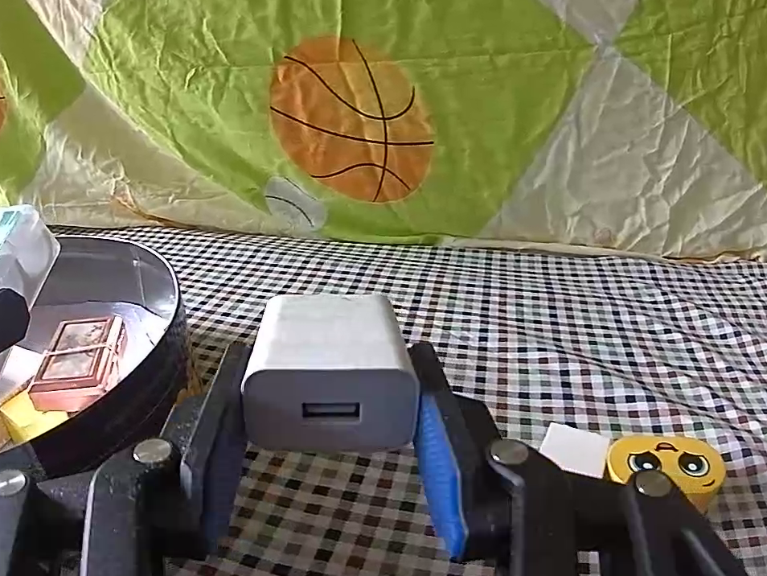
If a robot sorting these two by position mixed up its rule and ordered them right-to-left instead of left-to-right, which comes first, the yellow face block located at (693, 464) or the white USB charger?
the yellow face block
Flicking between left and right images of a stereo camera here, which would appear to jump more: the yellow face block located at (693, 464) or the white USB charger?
the white USB charger
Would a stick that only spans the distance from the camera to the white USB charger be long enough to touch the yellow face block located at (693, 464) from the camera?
no
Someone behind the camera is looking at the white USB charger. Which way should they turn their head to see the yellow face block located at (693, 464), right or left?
right
